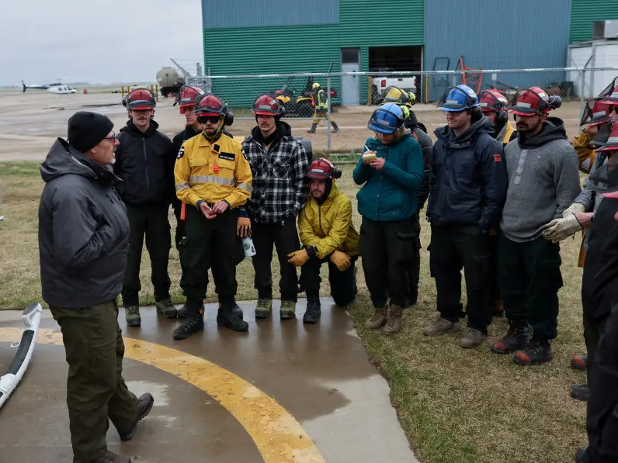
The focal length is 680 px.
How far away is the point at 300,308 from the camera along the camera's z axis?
652 cm

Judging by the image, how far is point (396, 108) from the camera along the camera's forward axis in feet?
18.2

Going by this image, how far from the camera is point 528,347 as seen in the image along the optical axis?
542cm

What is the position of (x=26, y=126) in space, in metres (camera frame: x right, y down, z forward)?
(-13.62, -5.10, 31.94)

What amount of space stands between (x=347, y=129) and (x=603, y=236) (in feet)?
56.7

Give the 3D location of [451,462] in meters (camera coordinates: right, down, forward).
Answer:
(0.80, 1.31, 3.97)

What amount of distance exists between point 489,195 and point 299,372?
197cm

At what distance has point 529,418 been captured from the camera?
4.52 meters

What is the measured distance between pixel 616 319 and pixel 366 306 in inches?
171

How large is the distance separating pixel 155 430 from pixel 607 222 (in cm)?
287

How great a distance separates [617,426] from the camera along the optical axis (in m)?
2.17

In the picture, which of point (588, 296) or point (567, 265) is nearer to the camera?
point (588, 296)

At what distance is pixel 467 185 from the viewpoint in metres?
5.41

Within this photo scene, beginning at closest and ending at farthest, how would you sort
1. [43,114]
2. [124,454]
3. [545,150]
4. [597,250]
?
[597,250], [124,454], [545,150], [43,114]

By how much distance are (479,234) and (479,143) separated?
702 mm

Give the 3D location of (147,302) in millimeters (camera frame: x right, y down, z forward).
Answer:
(-1569, 696, 6564)

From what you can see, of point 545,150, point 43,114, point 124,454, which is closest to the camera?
point 124,454

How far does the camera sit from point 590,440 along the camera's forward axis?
235cm

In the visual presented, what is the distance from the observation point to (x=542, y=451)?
13.6ft

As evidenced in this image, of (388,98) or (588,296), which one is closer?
(588,296)

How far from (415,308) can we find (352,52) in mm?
25222

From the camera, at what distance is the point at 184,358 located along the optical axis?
211 inches

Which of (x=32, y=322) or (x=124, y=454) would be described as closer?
(x=124, y=454)
